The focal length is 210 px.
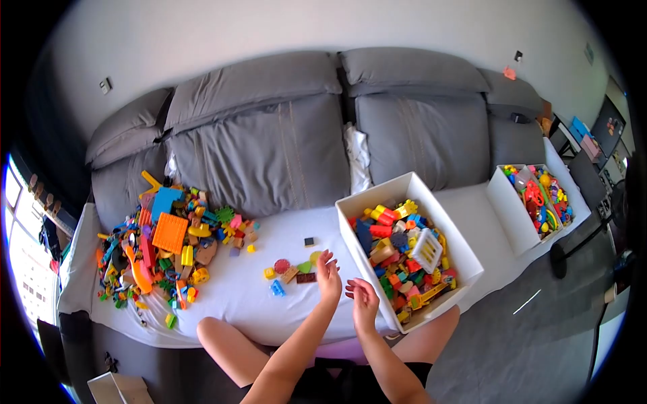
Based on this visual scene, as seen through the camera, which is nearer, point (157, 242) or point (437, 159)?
point (157, 242)

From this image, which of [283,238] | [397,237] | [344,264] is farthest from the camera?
[283,238]

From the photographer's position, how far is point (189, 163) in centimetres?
69.1

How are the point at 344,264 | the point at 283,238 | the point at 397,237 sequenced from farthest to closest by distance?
the point at 283,238 → the point at 344,264 → the point at 397,237

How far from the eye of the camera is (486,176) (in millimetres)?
835

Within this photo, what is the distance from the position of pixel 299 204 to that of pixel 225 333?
50.6cm

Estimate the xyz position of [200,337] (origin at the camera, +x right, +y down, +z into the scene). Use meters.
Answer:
(-0.358, 0.389, 0.431)

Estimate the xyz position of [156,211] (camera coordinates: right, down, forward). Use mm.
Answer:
(-660, 32, 623)

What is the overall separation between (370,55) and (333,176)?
51.3 cm

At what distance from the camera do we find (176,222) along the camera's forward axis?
628 millimetres

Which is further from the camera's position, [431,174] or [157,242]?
[431,174]

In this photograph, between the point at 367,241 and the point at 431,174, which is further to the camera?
the point at 431,174

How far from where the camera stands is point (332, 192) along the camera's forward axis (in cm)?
74.9

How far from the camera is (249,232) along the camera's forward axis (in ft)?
2.388

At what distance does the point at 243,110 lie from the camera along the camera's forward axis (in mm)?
700

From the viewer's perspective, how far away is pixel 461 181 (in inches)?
31.38

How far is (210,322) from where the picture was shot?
0.454 metres

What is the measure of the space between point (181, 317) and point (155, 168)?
0.643 m

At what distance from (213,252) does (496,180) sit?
4.100 ft

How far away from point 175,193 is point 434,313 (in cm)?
94.1

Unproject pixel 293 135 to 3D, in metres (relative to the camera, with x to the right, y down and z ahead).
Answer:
(-0.102, -0.232, 0.670)

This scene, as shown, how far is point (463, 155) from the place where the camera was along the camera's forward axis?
75.6 centimetres

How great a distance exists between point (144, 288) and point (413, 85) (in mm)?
1364
